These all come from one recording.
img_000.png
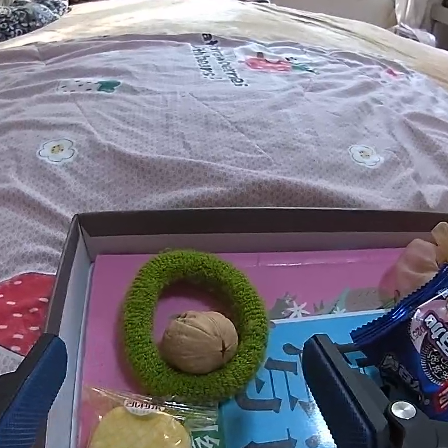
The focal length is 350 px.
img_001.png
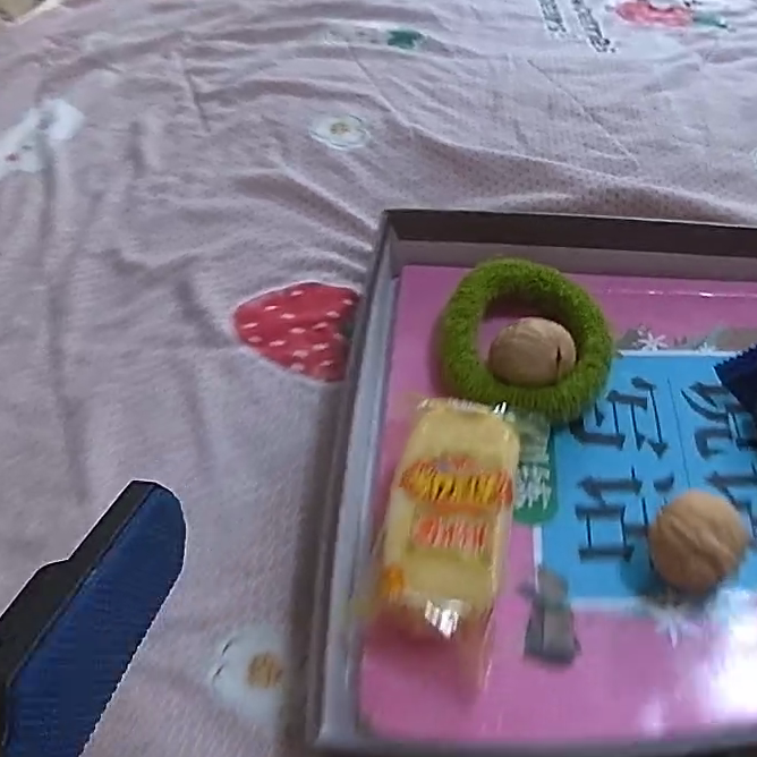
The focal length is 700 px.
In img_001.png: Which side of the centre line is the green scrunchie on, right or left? Right.
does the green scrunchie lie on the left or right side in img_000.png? Left.
